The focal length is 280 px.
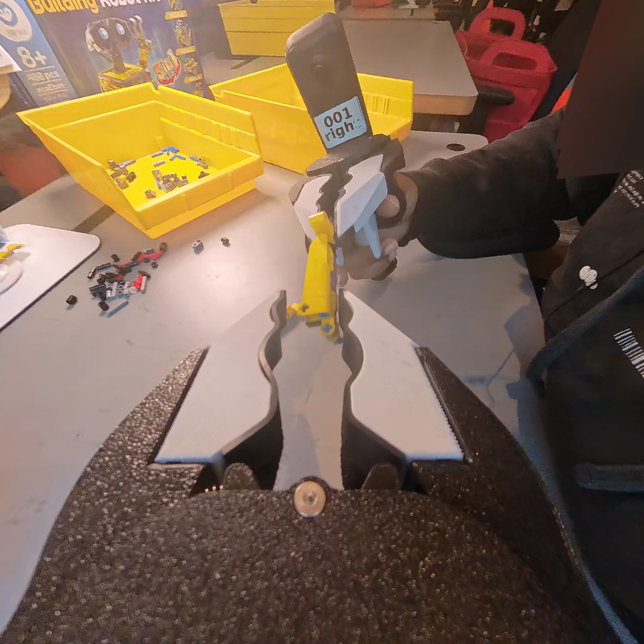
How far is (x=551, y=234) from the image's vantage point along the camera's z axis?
347mm

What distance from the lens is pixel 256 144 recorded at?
1.339 ft

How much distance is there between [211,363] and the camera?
0.088m

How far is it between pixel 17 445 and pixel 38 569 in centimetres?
13.5

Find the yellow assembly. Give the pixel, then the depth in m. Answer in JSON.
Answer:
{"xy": [318, 278], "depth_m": 0.132}

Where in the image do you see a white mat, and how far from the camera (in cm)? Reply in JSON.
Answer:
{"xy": [38, 256], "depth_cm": 34.8}

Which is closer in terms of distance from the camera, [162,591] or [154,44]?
[162,591]

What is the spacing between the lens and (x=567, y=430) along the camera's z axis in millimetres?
197

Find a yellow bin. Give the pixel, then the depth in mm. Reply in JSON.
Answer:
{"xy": [207, 190], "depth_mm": 382}

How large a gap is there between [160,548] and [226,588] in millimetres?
13

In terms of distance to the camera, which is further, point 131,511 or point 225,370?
point 225,370

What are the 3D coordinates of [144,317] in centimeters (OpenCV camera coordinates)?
(-18.9, -0.5, 29.3)

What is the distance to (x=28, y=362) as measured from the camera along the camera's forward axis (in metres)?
0.258

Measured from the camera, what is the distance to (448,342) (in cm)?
27.5

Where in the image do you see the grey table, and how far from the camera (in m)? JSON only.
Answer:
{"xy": [93, 367], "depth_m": 0.256}

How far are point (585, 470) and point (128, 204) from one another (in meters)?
0.468

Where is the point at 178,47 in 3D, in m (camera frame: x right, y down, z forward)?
(-0.276, -0.525, 0.531)

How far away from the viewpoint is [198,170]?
49.8 cm

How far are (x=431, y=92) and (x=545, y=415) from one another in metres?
0.662

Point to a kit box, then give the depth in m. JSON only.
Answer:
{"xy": [103, 36], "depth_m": 0.445}

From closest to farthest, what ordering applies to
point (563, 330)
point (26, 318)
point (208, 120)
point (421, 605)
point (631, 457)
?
point (421, 605), point (631, 457), point (563, 330), point (26, 318), point (208, 120)

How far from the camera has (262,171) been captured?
0.434m
